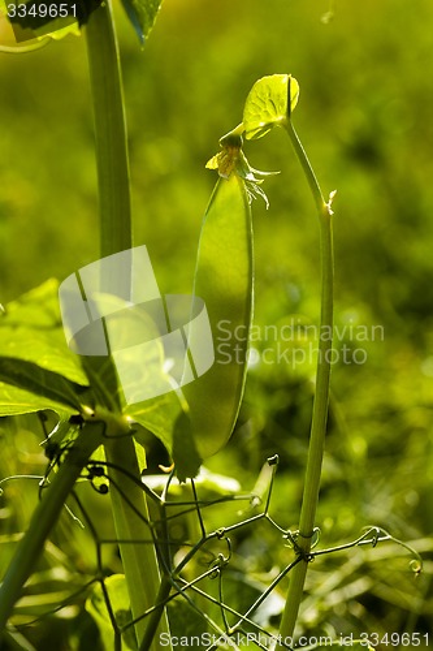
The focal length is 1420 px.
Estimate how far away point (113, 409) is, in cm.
33.2
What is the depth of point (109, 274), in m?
0.35
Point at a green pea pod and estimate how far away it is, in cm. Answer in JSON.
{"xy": [223, 314], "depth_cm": 33.9}
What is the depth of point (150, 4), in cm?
35.5
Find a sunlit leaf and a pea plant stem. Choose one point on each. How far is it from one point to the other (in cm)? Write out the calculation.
Sunlit leaf: pixel (269, 104), depth ≈ 34.6 cm
Pea plant stem: pixel (320, 397), depth ≈ 34.1 cm
Difference in the image plane ≈ 7.2 cm
Depth difference = 34.6 − 34.1 = 0.5 cm
Total distance = √(difference in the image plane² + depth difference²) = √(7.2² + 0.5²) = 7.2 cm
